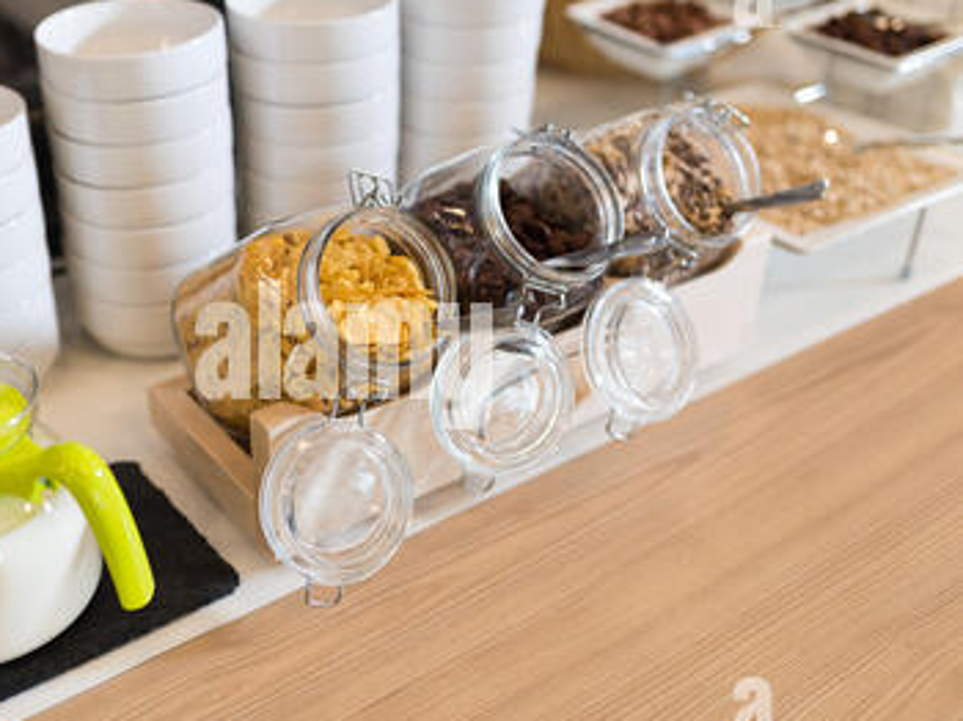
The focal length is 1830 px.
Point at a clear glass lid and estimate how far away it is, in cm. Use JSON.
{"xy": [337, 502], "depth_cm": 105.9}
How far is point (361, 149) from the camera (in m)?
1.261
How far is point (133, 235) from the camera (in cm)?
119.1
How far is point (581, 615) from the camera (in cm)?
104.8
